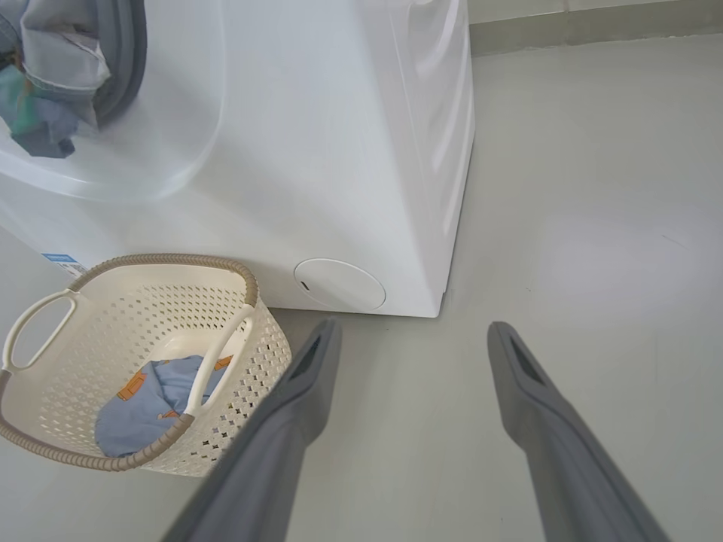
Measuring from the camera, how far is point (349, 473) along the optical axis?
38.5 centimetres

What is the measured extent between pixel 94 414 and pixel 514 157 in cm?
71.1

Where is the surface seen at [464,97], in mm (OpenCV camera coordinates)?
(145, -245, 510)

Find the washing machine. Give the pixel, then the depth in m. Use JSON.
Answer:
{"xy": [343, 150], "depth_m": 0.275}

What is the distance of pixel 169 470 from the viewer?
1.151 ft

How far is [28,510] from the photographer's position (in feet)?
1.574

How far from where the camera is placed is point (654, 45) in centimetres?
69.3

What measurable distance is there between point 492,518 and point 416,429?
0.348 feet

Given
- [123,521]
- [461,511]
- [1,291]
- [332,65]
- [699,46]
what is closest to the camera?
[332,65]

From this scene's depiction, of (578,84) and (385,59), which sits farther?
(578,84)

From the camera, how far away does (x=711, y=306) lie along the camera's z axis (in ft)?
1.204

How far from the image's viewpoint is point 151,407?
0.445 m

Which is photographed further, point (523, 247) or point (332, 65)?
point (523, 247)

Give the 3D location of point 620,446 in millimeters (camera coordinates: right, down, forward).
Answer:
(240, 165, 319)

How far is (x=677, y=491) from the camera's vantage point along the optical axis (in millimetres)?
284

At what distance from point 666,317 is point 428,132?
33.2 centimetres

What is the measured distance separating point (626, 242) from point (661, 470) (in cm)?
27.5

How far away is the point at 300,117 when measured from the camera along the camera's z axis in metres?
0.262
